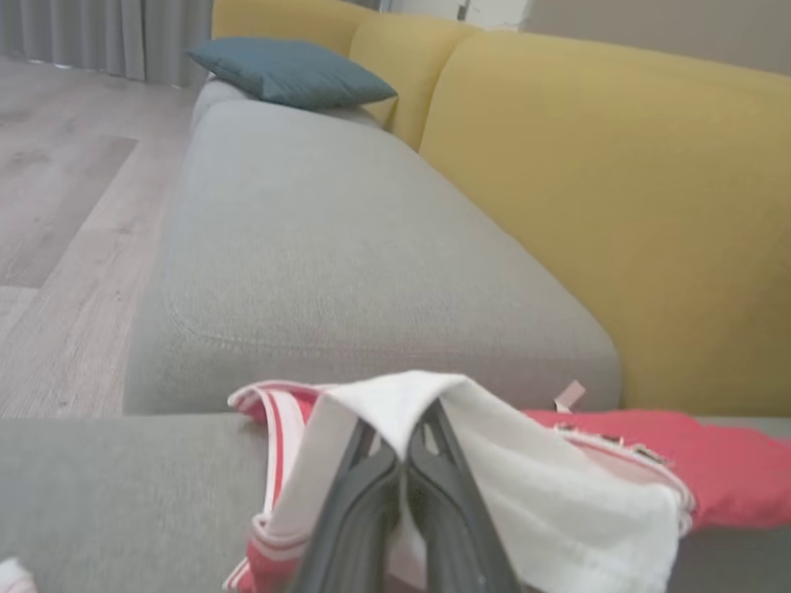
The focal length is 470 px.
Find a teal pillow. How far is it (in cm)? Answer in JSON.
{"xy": [290, 73], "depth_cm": 128.7}
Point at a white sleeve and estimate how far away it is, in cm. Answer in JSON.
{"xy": [554, 506], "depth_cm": 12.3}
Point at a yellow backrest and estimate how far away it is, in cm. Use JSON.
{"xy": [678, 218], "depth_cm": 57.8}
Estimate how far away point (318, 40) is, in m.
2.214
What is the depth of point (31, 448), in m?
0.241
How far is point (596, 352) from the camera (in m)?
0.570
